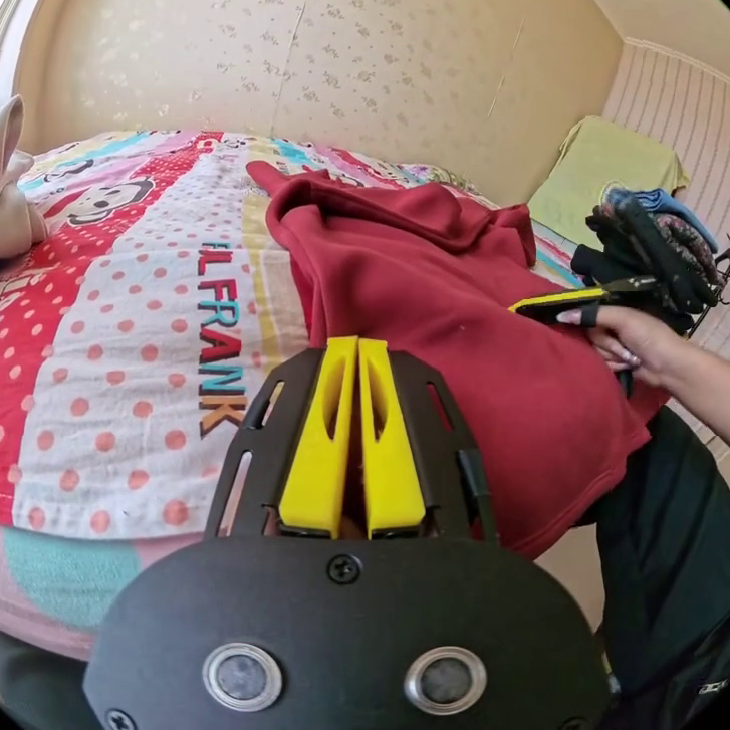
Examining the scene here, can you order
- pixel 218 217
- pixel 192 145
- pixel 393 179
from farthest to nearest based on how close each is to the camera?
1. pixel 393 179
2. pixel 192 145
3. pixel 218 217

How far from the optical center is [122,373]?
0.333 ft

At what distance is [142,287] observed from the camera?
139 mm

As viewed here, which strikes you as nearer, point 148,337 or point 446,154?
point 148,337

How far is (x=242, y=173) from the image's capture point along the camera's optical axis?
425 mm

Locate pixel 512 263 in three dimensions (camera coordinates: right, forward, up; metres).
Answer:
(0.265, 0.447, 0.178)

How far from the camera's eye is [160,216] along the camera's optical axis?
228 mm

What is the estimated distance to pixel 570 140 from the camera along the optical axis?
4.998ft

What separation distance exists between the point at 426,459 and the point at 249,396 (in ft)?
0.27

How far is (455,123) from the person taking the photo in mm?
1360

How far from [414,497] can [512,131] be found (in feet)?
8.12

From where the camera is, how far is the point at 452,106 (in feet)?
4.18

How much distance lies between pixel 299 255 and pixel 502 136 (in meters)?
2.28

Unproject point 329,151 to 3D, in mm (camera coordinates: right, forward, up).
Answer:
(-174, 1183, 1083)

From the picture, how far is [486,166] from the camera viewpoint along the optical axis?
5.400 feet

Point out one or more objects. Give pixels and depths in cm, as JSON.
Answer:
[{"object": "patterned quilt", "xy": [123, 339], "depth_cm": 11.2}]

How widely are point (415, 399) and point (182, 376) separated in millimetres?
103

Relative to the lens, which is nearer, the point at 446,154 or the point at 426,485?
the point at 426,485
